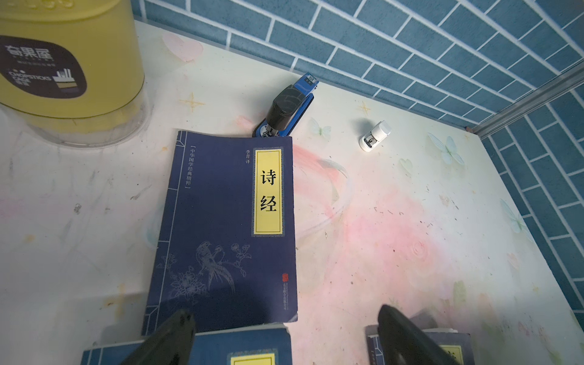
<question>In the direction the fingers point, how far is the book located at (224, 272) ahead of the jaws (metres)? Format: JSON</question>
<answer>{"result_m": 0.078}</answer>
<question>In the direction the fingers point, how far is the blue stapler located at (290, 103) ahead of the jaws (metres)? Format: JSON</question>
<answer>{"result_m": 0.200}</answer>
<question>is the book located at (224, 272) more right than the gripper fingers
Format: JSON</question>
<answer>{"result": false}</answer>
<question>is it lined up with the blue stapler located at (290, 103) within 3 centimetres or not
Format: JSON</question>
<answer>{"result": false}</answer>
